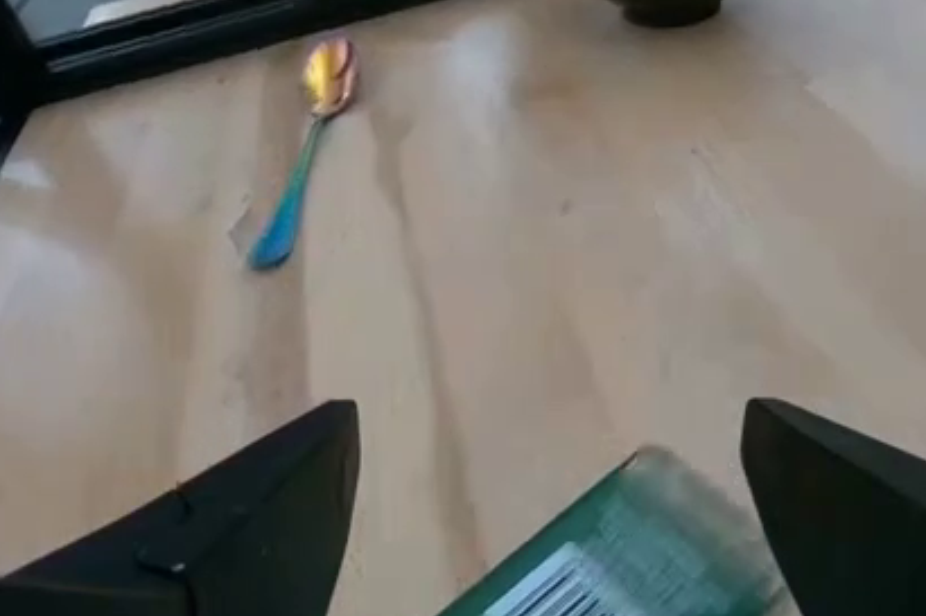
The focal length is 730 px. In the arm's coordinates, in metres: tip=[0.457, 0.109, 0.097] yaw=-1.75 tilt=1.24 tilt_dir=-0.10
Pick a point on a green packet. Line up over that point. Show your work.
Green packet: pixel (599, 592)
Spot straight below the gripper: (590, 589)
Error right in the picture ≈ 0.002 m
Error up in the picture ≈ 0.000 m
Picture right, in the arm's axes = (cos(yaw), sin(yaw)) = (cos(-1.75), sin(-1.75)) = (-0.178, -0.984)
Picture up, in the arm's axes = (-sin(yaw), cos(yaw)) = (0.984, -0.178)
Move = error right × picture right + error up × picture up = 0.002 × (-0.178, -0.984) + 0.000 × (0.984, -0.178) = (0.000, -0.002) m
Goal = tip + move = (0.457, 0.109) + (0.000, -0.002) = (0.457, 0.107) m
Length of the move = √(0.000² + (-0.002)²) = 0.002 m
Lined up already (within 0.02 m)? 0.002 < 0.02, so yes
